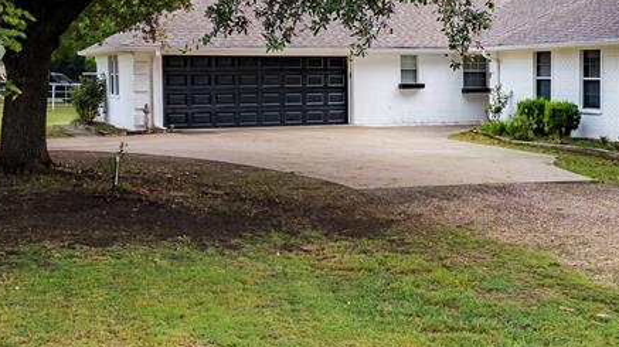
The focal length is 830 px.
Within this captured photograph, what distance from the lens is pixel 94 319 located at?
602 centimetres

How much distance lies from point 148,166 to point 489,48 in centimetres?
1079

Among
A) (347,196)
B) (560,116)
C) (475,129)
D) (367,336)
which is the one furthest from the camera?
(475,129)

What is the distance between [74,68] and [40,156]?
128ft

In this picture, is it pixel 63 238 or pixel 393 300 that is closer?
pixel 393 300

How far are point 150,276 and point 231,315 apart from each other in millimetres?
1371

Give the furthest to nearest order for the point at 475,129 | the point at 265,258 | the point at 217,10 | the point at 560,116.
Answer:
the point at 475,129, the point at 560,116, the point at 217,10, the point at 265,258

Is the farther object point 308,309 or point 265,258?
point 265,258

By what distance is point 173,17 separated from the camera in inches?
970

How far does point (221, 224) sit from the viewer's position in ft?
31.3

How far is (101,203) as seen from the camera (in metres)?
10.4

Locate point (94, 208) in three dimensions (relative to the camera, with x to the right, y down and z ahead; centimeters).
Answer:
(-236, 37, 1004)

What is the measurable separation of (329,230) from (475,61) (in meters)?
17.8

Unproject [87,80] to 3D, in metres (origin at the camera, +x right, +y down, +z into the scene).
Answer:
(-6.80, -2.99, 27.58)

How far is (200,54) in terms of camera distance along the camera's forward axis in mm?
23756

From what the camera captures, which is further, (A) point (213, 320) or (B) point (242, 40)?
(B) point (242, 40)

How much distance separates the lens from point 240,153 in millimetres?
17517

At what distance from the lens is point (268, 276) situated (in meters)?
7.17

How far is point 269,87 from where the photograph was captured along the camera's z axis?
24684mm

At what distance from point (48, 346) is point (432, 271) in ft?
10.4

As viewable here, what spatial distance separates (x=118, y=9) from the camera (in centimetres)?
1603

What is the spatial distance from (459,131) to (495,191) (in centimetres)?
1168

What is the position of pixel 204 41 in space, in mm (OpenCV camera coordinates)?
(-1328, -1730, 11162)
